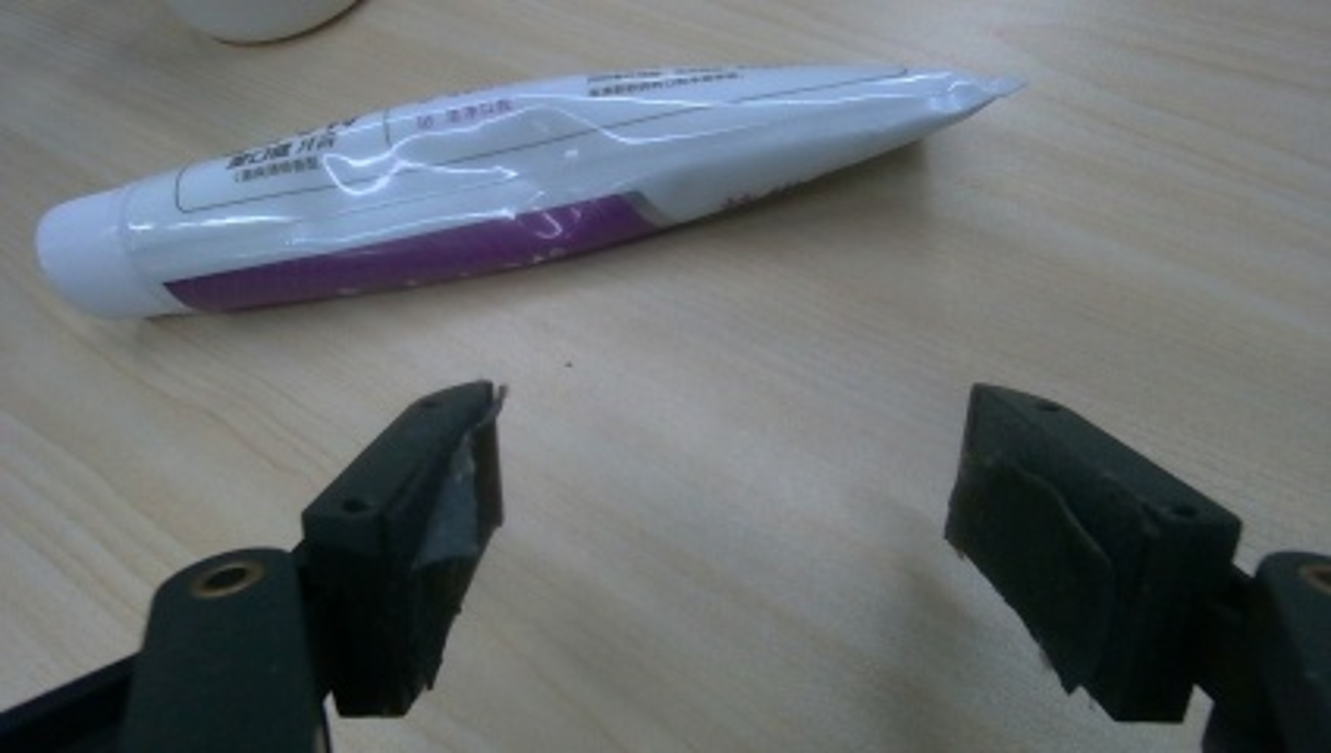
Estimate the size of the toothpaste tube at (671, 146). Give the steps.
Real size: about 20.2 cm
Edge pixels: (42, 265), (1014, 82)
Size in the image = sqrt((1014 - 42)^2 + (265 - 82)^2) = 989 px
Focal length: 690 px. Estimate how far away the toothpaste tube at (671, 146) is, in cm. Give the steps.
Depth = focal length * real size / size in the image = 690 * 20.2 / 989 = 14.1 cm
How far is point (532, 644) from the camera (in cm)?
12.2
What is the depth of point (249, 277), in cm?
14.5
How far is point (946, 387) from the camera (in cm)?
13.4
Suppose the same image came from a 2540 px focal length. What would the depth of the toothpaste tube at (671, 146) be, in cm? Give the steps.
Depth = focal length * real size / size in the image = 2540 * 20.2 / 989 = 51.9 cm
